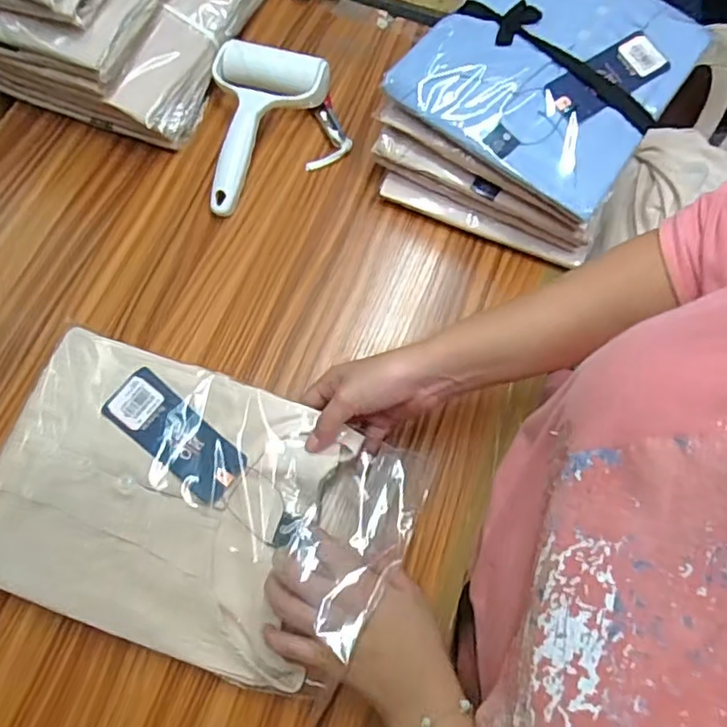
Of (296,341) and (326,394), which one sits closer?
(326,394)

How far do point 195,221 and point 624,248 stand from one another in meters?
0.386

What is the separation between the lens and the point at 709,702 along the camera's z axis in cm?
18.4

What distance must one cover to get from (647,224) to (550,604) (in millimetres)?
667

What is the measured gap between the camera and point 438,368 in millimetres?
426

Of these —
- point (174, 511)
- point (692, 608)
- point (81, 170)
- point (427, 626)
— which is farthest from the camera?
point (81, 170)

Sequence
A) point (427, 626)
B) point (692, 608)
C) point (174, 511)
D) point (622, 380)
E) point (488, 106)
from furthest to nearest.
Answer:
point (488, 106)
point (174, 511)
point (427, 626)
point (622, 380)
point (692, 608)

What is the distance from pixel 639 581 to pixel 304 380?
1.141ft

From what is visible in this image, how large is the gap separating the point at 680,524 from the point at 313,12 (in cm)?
66.9

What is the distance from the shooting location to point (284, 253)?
0.579 meters

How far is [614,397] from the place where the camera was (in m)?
0.261

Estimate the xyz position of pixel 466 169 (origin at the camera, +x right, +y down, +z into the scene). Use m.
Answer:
(0.094, -0.177, 0.536)

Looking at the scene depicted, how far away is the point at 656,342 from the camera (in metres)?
0.260

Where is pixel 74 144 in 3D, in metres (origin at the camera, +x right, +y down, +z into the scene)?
(-0.297, -0.225, 0.593)

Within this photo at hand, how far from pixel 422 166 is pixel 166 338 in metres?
0.285

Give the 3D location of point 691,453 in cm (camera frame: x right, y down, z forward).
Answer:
(12.1, 3.3, 22.4)

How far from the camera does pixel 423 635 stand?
1.316 feet

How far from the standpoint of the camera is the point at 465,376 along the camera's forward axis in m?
0.430

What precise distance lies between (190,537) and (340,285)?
0.263 m

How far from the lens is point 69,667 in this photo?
0.475m

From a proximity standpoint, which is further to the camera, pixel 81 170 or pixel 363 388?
pixel 81 170

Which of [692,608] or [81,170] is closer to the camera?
[692,608]

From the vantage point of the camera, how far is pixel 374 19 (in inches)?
26.32
